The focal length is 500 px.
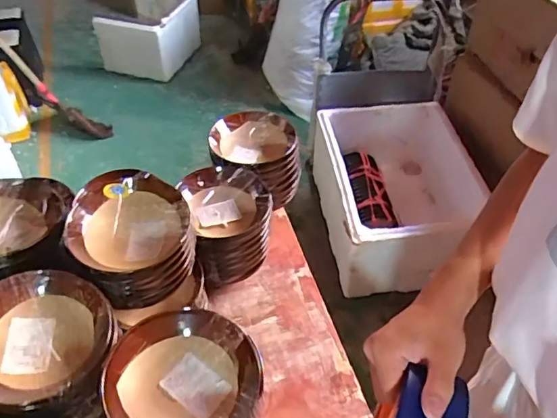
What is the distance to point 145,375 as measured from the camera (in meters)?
0.541

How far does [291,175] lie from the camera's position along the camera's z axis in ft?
3.050

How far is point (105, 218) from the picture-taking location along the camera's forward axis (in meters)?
0.676

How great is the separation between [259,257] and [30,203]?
0.364m

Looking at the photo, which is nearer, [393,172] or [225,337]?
[225,337]

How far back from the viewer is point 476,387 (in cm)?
57.8

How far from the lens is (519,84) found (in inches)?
60.49

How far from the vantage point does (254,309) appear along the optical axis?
88.1cm

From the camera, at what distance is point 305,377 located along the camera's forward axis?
79.4 centimetres

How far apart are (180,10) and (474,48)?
158.0 cm

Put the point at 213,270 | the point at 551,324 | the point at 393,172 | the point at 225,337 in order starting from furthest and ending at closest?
1. the point at 393,172
2. the point at 213,270
3. the point at 225,337
4. the point at 551,324

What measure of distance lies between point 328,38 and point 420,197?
0.861m

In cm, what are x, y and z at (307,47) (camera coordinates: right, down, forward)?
(13.6, -74.6, 229.7)

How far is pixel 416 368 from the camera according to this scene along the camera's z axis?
0.443 m

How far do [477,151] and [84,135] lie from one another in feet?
5.739

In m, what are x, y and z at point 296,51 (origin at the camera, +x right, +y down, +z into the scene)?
(0.084, -0.734, 2.327)

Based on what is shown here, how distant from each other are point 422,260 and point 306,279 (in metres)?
0.629

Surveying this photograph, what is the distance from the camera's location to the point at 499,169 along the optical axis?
61.58 inches

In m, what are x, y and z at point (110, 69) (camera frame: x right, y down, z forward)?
(-0.907, -0.754, 2.691)

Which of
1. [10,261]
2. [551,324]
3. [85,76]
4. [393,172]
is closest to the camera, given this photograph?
[551,324]

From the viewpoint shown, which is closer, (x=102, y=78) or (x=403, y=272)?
(x=403, y=272)

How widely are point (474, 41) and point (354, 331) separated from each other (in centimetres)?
102.6

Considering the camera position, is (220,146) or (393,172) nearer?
(220,146)
